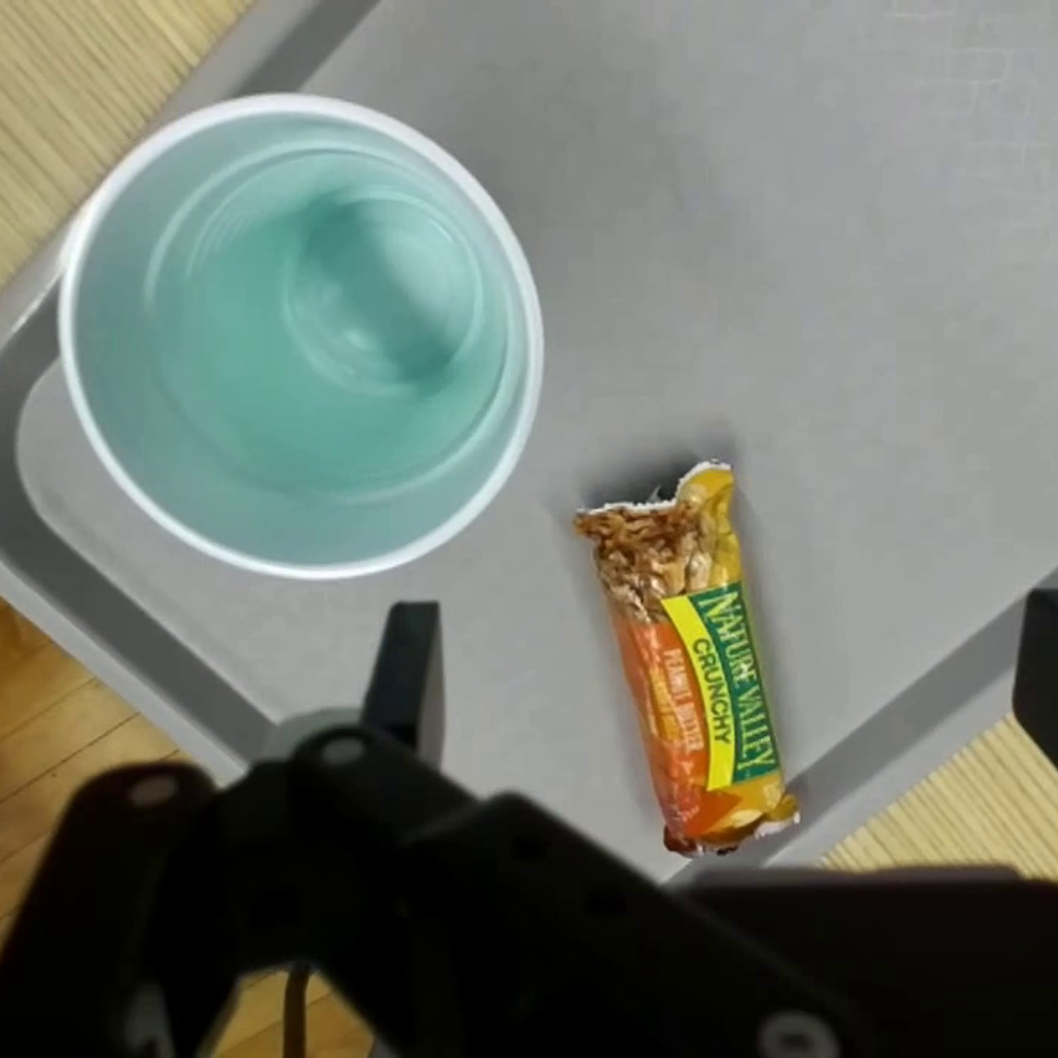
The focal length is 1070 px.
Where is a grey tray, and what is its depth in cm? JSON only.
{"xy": [902, 293], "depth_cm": 31.9}
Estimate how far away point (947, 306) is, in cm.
32.0
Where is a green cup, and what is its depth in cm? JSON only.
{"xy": [300, 338], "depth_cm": 32.0}
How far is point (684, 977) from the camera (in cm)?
7.5
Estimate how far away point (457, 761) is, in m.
0.365
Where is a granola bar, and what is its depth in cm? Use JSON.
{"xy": [685, 691], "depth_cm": 32.6}
